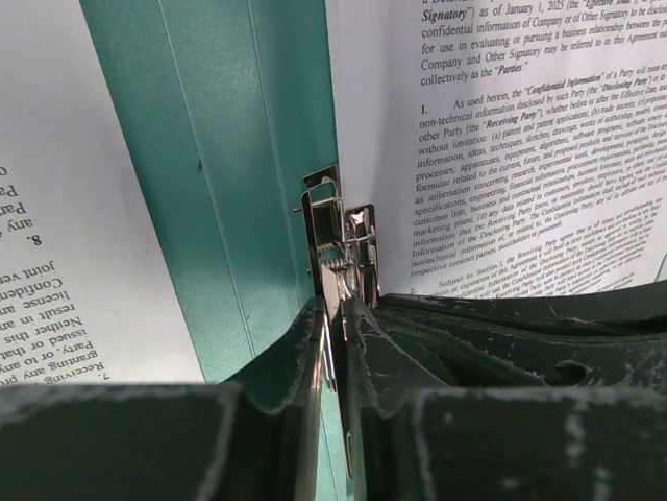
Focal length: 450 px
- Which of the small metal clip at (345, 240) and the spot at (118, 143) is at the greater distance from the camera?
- The small metal clip at (345, 240).
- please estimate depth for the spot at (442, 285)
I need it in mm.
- 185 millimetres.
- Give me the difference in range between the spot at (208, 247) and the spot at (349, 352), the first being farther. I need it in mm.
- 37 millimetres.
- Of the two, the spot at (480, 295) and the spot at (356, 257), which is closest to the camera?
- The spot at (356, 257).
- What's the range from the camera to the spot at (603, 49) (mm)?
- 167 millimetres.
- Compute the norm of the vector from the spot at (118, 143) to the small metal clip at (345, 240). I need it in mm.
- 72 millimetres.
